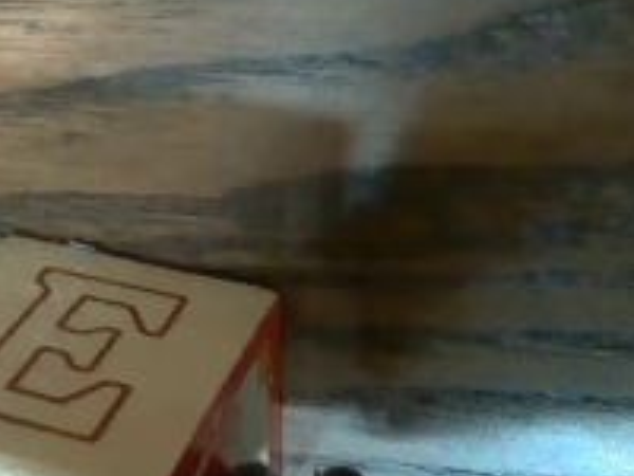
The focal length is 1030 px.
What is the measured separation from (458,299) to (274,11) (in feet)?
0.104

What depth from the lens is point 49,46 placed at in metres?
0.096

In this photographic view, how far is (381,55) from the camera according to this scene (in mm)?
87

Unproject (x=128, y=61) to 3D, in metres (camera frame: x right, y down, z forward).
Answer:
(-0.018, -0.016, 0.094)

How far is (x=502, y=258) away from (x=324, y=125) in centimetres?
2.0

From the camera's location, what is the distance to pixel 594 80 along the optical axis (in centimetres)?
8.2

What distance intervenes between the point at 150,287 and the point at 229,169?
0.048ft

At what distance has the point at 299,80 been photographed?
9.0 cm

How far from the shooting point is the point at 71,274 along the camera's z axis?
0.103 meters

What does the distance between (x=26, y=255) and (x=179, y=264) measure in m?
0.016

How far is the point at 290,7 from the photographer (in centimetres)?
8.7

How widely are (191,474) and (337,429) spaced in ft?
0.093

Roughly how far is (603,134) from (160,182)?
42 millimetres

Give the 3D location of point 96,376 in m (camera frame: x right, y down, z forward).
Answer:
(-0.019, 0.012, 0.090)

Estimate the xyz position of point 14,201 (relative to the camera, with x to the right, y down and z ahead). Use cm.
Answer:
(-3.2, -0.4, 10.7)

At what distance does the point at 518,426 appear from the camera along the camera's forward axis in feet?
0.337

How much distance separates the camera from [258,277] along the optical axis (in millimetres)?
103

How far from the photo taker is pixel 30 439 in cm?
8.3
